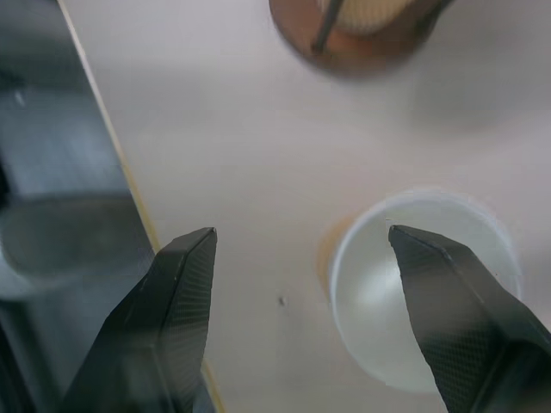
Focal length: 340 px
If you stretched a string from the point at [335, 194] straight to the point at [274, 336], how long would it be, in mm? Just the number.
92
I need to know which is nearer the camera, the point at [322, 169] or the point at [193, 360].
point at [193, 360]
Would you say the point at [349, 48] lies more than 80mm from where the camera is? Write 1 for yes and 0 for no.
1
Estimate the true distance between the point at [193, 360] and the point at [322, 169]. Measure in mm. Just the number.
154
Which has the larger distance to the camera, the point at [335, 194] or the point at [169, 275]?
point at [335, 194]
